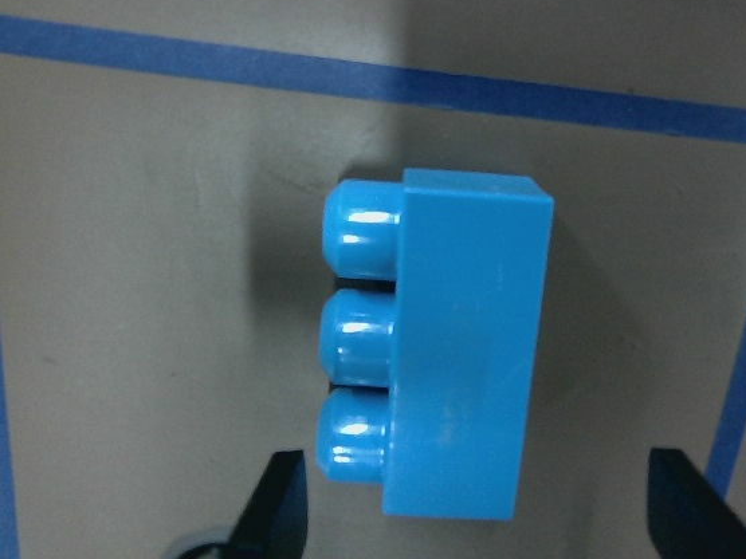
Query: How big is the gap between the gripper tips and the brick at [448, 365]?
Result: Approximately 2.8 cm.
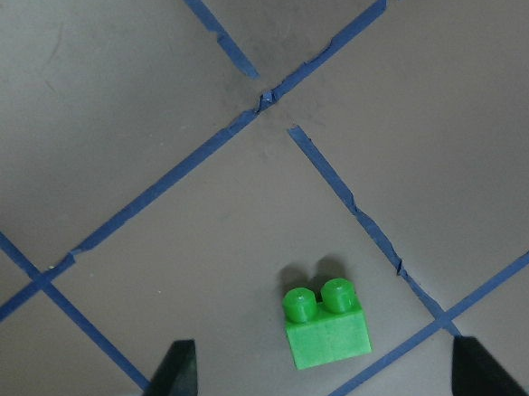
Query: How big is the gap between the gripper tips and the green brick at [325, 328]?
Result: Approximately 17.0 cm.
